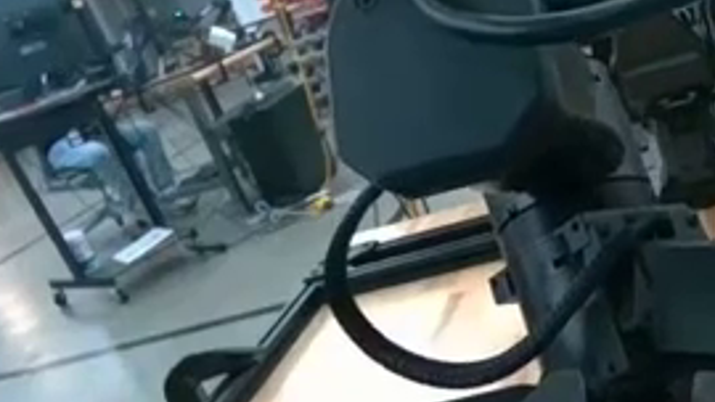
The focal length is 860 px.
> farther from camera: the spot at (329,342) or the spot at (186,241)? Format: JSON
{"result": "spot at (186,241)"}
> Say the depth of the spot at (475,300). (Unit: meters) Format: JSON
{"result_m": 0.68}
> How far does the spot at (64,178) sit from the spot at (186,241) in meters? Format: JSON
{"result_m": 0.59}
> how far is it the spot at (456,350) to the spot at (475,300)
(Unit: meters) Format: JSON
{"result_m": 0.08}
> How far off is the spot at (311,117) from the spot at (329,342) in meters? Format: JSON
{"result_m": 3.32}
